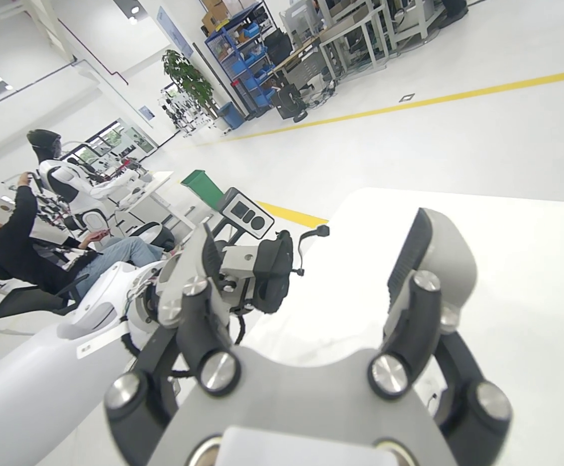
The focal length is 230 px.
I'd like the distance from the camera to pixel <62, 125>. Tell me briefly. The distance from the camera to pixel <62, 125> is 5350 millimetres.
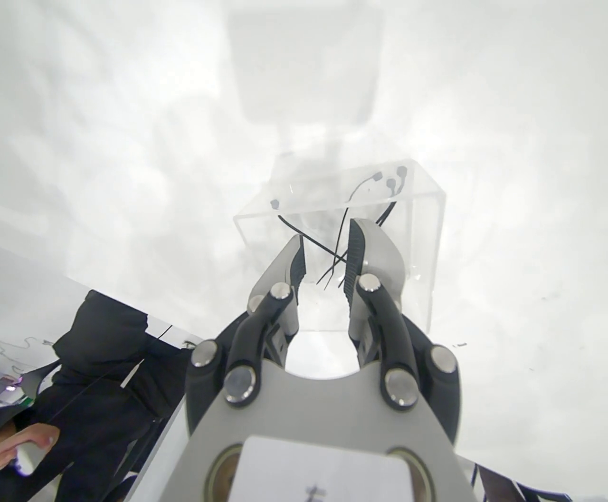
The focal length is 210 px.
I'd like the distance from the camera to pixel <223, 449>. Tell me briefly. The distance from the camera to pixel <223, 449> is 47 millimetres.
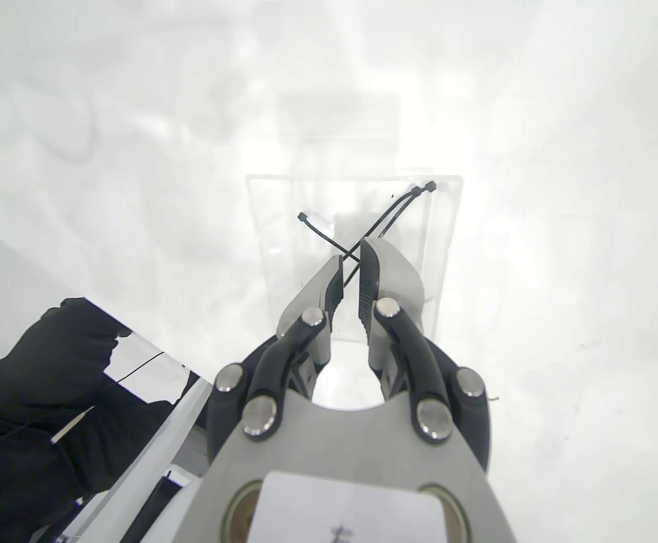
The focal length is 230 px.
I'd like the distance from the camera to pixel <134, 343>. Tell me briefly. The distance from the camera to pixel <134, 343> is 1111 millimetres.
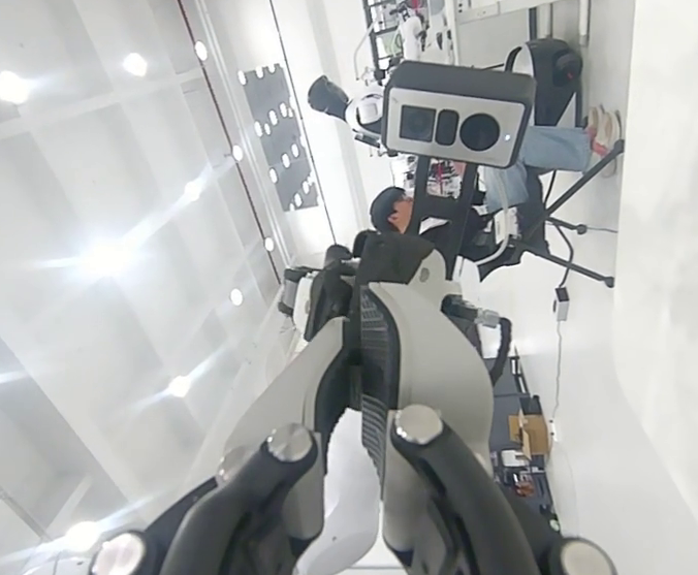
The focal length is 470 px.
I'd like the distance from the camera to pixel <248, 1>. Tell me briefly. The distance from the camera to pixel <248, 1> is 6447 millimetres.
